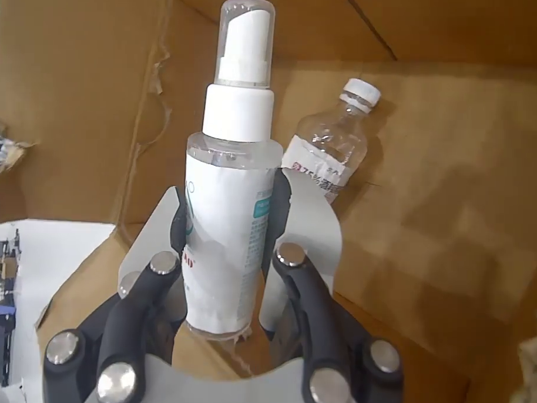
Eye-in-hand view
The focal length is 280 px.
How wide is the white spray bottle, for grasping purposes? Answer: It's about 3.3 cm across.
What would the white spray bottle measure tip to tip? Answer: 13.2 cm or so.
Say the depth of the white spray bottle. Answer: About 9.7 cm.
